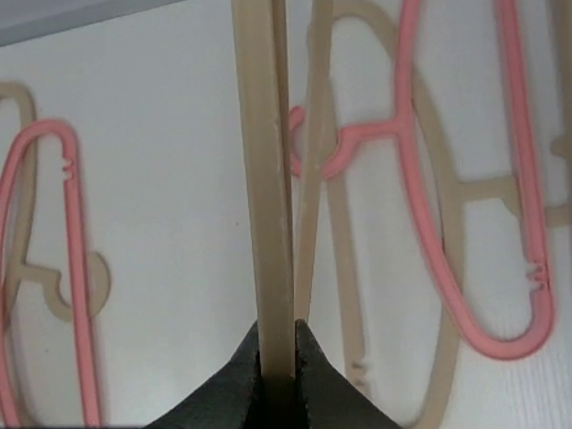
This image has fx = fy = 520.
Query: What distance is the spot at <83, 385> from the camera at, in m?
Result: approx. 0.506 m
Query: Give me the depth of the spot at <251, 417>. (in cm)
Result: approx. 8.0 cm
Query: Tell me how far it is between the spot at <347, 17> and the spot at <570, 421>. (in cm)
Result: approx. 41.4 cm
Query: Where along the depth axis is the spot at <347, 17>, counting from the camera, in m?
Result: approx. 0.519 m
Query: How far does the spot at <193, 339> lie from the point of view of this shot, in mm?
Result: approx. 491 mm
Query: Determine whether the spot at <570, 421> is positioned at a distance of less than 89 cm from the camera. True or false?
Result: true
